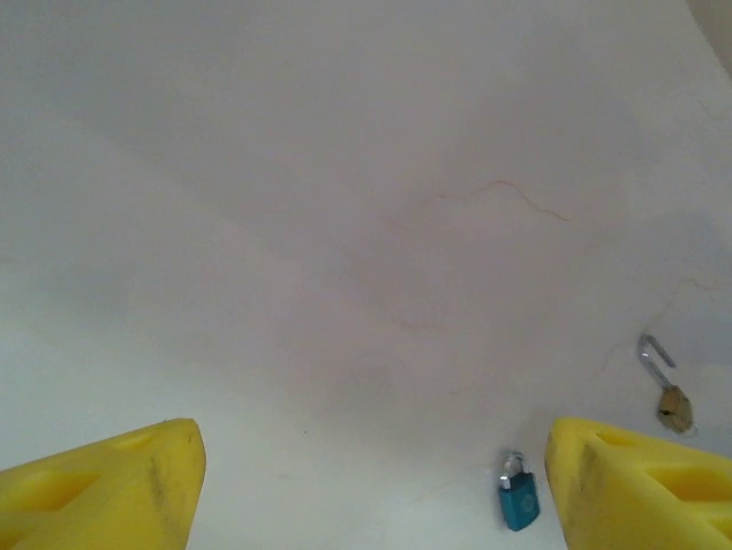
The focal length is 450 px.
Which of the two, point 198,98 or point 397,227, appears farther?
point 397,227

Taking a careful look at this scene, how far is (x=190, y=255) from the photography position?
0.179m

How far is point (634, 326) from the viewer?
347mm

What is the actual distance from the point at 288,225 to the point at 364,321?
5.8 centimetres

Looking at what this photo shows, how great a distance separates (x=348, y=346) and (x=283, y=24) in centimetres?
15.0

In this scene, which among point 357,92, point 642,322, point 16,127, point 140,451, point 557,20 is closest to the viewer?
point 140,451

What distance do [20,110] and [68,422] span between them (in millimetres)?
107

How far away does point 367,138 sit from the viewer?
22.4cm

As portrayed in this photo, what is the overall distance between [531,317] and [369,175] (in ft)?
0.460

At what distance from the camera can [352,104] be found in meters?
0.221

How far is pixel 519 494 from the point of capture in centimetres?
25.6

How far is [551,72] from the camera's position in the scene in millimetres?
306

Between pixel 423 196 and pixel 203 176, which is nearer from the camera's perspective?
pixel 203 176

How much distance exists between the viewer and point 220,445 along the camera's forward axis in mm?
181

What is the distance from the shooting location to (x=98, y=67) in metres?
0.164

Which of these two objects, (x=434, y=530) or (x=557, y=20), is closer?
(x=434, y=530)

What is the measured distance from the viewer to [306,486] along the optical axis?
7.85 inches

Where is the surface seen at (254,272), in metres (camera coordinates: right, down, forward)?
(-0.047, -0.001, 0.192)

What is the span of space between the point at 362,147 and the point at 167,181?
0.093 m

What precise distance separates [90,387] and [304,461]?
92 mm

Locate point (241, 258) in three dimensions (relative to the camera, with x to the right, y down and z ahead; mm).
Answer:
(-52, -7, 189)

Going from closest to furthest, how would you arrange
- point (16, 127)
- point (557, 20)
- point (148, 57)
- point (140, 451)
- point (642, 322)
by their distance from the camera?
point (140, 451) < point (16, 127) < point (148, 57) < point (557, 20) < point (642, 322)

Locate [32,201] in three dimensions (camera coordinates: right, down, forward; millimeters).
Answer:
(-113, -25, 152)
